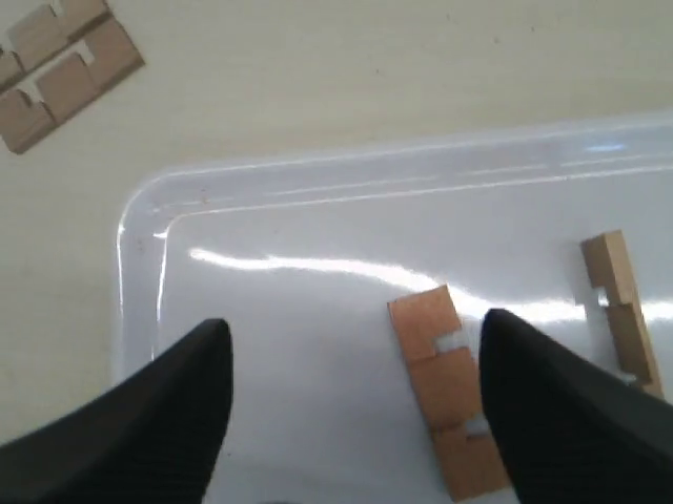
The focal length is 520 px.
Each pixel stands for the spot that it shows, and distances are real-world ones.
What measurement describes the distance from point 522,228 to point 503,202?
0.042ft

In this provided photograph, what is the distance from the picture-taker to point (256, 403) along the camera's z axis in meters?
0.21

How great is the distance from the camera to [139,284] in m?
0.23

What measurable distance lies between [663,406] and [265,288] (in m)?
0.17

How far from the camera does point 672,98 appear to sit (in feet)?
0.68

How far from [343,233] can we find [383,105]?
0.193 feet

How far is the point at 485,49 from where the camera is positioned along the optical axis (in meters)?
0.22

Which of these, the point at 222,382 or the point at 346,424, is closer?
the point at 222,382

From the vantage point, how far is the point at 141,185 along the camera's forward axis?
23.5 centimetres

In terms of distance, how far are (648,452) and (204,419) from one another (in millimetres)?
73

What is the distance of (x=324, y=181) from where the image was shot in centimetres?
22.1

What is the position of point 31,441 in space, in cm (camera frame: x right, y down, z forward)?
(-3.9, 2.7, 6.7)

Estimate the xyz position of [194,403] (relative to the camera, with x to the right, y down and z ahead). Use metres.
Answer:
(-0.025, 0.031, 0.093)

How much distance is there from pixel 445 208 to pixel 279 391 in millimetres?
102

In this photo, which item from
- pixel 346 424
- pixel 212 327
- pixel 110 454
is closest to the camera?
pixel 110 454

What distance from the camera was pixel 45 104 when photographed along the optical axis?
24.8cm

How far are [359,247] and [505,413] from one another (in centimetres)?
12.0

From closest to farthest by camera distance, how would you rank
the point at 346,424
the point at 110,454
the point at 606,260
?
1. the point at 110,454
2. the point at 606,260
3. the point at 346,424

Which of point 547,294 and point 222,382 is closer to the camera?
point 222,382

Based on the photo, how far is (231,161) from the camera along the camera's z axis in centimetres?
23.1

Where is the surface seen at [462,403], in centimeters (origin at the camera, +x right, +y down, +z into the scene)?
(4.9, 6.7, 20.1)

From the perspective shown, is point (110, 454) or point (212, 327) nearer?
point (110, 454)

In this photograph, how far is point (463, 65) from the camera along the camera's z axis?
223mm
